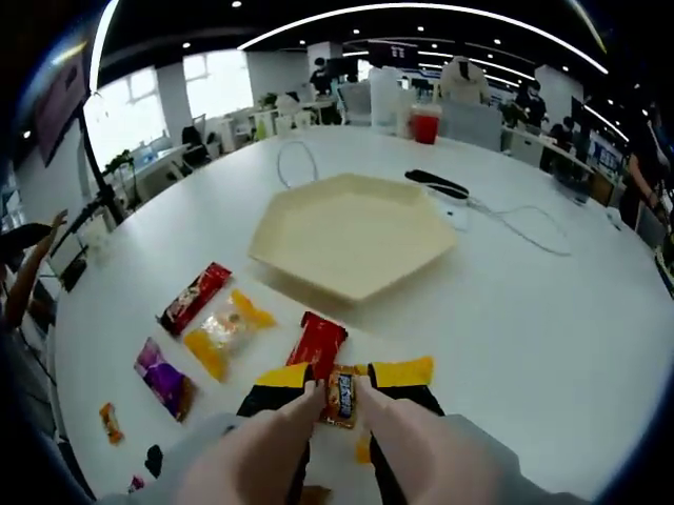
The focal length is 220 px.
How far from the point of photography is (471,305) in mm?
173

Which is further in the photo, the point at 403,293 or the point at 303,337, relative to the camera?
the point at 403,293

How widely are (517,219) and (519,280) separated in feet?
0.488

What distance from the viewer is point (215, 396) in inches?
4.92

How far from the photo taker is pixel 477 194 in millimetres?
328

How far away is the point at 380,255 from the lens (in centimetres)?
21.9

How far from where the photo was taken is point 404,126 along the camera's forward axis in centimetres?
59.8

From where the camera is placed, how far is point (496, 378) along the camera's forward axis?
0.398 ft

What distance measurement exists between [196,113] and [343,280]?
5239mm

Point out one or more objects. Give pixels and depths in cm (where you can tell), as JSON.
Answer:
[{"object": "purple packet", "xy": [163, 377]}, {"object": "yellow packet", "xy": [226, 331], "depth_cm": 14.8}, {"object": "white cable", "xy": [480, 206]}, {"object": "orange candy", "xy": [110, 421]}, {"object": "red drink cup", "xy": [425, 124], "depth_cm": 53.2}, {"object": "cream hexagonal tray", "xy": [353, 238], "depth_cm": 24.3}]

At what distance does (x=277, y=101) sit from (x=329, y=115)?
965 millimetres

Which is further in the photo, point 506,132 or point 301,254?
point 506,132

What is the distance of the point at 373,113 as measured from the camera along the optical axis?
2.070 feet

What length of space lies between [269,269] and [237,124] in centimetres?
467.3

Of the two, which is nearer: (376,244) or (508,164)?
(376,244)

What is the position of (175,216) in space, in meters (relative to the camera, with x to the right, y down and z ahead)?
(-0.329, -0.089, 0.346)

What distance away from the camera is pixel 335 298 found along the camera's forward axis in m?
0.191

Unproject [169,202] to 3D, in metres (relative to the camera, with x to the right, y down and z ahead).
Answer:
(-0.419, -0.142, 0.410)
